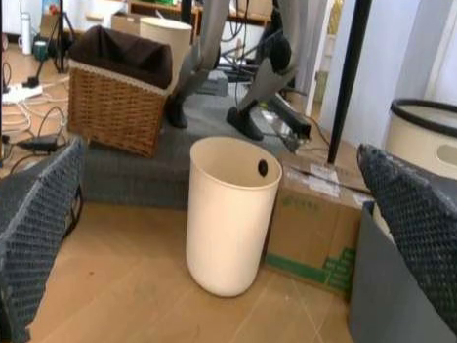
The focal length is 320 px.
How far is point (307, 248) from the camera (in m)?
0.834
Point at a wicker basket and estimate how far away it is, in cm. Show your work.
Position in the image: (114, 108)
Edge pixels: (69, 96), (160, 123)
Span in pixels = √((160 - 69)² + (123 - 96)²) = 95 px
Actual span ≈ 29.0 cm
Distance = focal length × actual span / span in pixels = 320 × 29.0 / 95 = 97.7 cm
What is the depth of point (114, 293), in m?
0.757
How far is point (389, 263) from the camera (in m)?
0.615
